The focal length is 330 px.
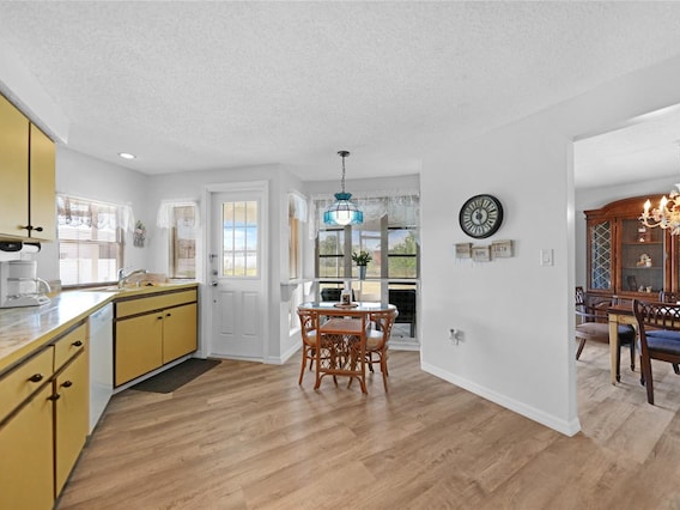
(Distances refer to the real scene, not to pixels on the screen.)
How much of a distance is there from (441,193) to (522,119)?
1.02 metres

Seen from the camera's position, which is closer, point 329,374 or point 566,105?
point 566,105

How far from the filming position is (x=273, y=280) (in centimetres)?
395

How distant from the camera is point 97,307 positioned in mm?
2334

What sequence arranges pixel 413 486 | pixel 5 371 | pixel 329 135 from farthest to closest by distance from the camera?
pixel 329 135
pixel 413 486
pixel 5 371

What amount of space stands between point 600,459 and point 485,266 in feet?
5.00

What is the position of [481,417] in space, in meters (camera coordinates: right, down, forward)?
(1.11, 1.27, 2.56)

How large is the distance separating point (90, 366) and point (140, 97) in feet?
6.08

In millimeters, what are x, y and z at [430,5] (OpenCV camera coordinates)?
(402, -1106, 1455)

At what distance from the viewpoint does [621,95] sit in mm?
2009

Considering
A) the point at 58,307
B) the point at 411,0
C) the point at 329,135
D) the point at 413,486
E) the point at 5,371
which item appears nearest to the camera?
the point at 5,371

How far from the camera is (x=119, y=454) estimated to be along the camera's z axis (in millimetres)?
2102

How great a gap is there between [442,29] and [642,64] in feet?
4.13

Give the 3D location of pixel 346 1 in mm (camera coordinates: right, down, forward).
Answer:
(30, -1100, 1435)

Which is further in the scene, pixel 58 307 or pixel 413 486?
pixel 58 307

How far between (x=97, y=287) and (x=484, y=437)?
4011 millimetres

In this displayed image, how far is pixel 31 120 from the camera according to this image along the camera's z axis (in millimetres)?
2149

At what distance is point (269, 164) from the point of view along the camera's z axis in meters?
3.94

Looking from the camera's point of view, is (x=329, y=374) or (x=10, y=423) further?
(x=329, y=374)

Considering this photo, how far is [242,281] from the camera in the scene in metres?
4.09

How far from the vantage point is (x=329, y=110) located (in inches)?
98.6

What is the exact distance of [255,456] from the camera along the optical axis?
208 centimetres

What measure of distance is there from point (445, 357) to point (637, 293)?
3.32 metres
